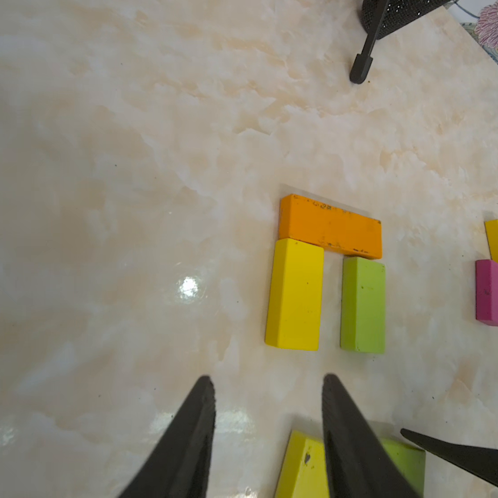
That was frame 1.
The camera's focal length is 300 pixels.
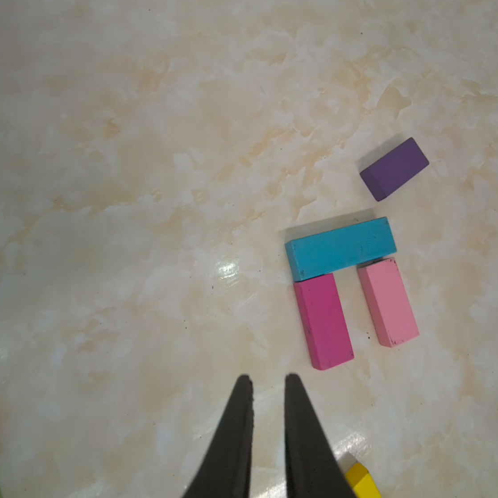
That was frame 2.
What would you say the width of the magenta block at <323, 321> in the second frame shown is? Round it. Just about 3 cm.
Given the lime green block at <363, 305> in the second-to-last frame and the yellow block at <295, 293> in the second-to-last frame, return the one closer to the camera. The yellow block is nearer.
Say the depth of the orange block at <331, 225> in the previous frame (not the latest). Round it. The orange block at <331, 225> in the previous frame (not the latest) sits about 21 cm away.
